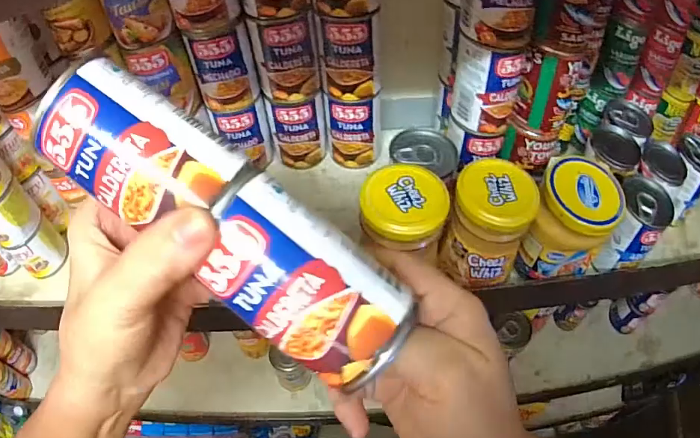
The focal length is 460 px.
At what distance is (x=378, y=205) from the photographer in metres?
0.30

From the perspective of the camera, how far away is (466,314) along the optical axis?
19.7cm

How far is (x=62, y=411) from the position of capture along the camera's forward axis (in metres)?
0.18

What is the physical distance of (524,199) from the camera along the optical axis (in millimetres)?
298

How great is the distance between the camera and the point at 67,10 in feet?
0.92

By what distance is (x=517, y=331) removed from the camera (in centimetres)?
52.1

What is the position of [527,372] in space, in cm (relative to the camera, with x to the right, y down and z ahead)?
(29.5, 23.9, 67.2)

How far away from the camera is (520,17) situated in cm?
27.6

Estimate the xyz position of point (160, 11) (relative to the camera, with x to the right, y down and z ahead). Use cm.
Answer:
(-13.9, -16.3, 30.7)

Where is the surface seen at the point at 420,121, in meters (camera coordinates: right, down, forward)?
(0.075, -0.100, 0.467)

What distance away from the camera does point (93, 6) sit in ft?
0.94

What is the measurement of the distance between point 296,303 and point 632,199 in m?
0.31

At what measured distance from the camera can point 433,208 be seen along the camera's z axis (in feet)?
0.98

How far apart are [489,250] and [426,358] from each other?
0.15 meters
